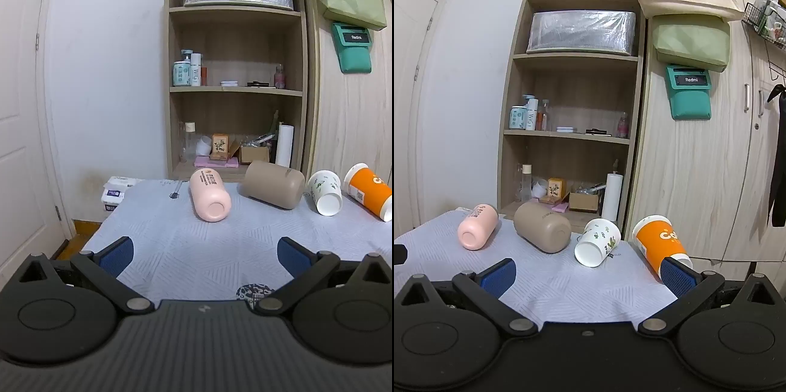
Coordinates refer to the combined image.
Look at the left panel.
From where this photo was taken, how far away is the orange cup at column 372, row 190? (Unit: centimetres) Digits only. 36.0
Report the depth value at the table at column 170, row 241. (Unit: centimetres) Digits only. 32.7
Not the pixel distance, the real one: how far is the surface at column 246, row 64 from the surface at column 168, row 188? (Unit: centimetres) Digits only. 72.8
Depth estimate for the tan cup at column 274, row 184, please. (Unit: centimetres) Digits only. 38.9
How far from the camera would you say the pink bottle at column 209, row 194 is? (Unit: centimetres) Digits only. 35.5
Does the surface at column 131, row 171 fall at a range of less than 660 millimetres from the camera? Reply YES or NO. NO
